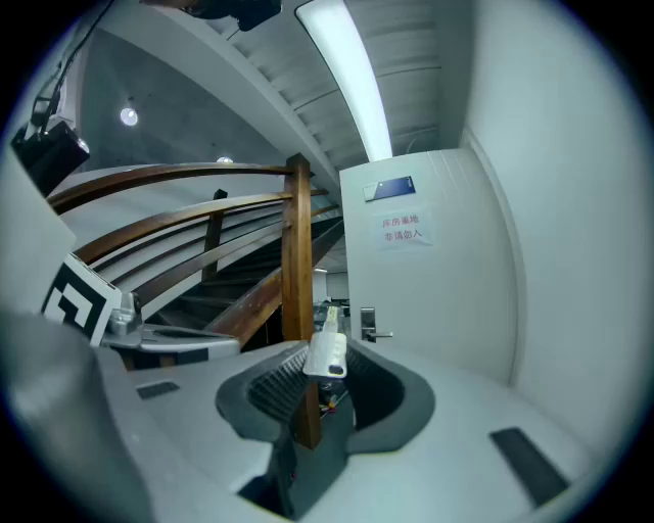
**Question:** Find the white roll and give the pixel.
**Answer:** Not in frame

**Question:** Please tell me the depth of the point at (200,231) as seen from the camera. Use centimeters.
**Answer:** 158.9 centimetres

